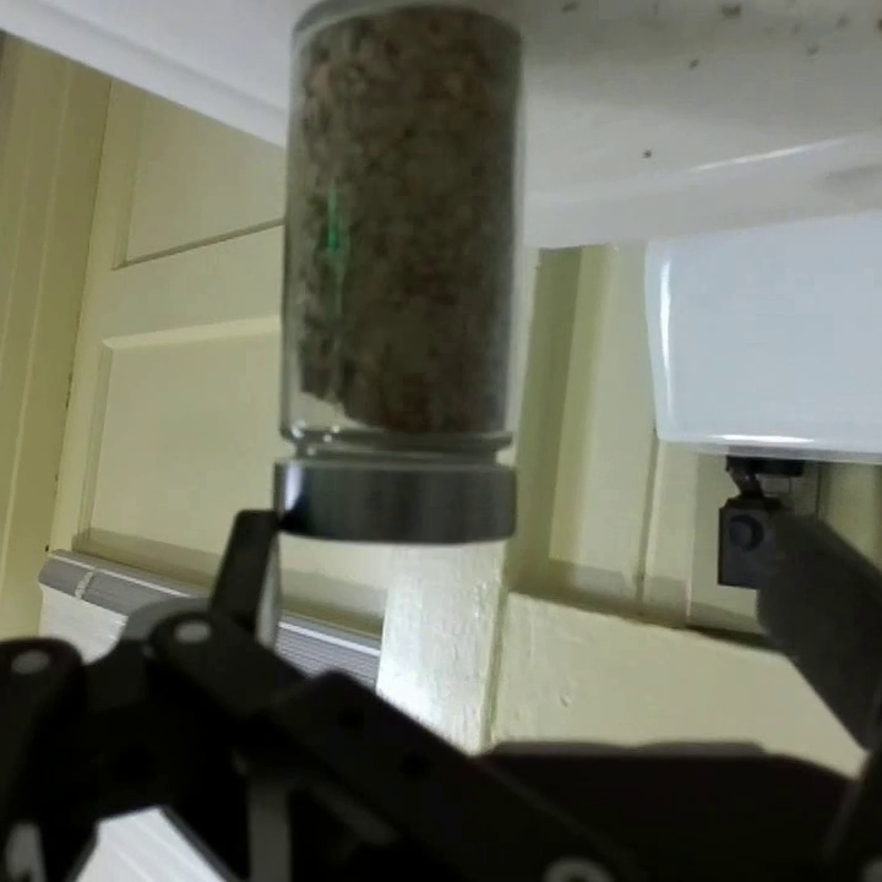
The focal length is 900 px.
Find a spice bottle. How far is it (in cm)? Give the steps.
Position in the image: (401, 197)
Opposite edges: (285, 265), (513, 274)
Size in pixels = sqrt((513 - 285)^2 + (274 - 265)^2) = 228 px
Real size ≈ 4.0 cm
Depth = focal length * real size / size in pixels = 900 * 4.0 / 228 = 15.8 cm
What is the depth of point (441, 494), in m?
0.147
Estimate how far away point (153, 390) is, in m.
1.088
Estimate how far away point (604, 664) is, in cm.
40.4
